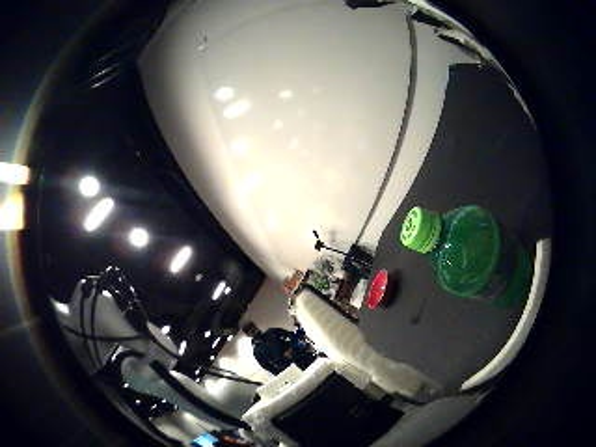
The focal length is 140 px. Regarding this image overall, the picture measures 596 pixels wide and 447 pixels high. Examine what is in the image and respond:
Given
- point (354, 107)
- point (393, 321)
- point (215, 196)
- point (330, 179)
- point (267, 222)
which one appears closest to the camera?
point (393, 321)

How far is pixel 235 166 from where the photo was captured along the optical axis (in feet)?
4.321

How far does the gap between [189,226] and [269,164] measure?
9.283 ft

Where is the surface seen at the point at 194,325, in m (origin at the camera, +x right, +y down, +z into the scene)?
(-2.641, 2.785, 2.766)

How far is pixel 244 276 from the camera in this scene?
471.1cm

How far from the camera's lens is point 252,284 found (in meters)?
5.095

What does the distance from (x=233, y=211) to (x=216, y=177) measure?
641mm

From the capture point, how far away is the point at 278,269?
3591 mm

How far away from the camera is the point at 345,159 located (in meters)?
0.776

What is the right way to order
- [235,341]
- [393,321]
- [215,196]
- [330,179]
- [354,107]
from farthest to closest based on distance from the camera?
1. [235,341]
2. [215,196]
3. [330,179]
4. [354,107]
5. [393,321]

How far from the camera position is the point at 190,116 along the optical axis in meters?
1.065

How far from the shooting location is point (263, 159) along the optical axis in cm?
108.2

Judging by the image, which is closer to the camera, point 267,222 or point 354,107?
point 354,107

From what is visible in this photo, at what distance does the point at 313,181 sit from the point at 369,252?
34.23 inches

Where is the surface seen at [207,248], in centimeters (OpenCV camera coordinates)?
(-222.4, 74.5, 334.9)

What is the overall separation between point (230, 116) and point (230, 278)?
4.467 m

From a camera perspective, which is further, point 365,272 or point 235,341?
point 235,341

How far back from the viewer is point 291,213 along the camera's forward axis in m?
1.445

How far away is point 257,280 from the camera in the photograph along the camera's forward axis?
17.231ft

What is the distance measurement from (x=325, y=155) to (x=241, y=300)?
5.518m

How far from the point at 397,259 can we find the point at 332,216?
27.13 inches

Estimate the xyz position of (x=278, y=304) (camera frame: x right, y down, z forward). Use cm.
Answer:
(-60.0, 310.6, 484.8)

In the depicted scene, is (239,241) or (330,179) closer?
(330,179)
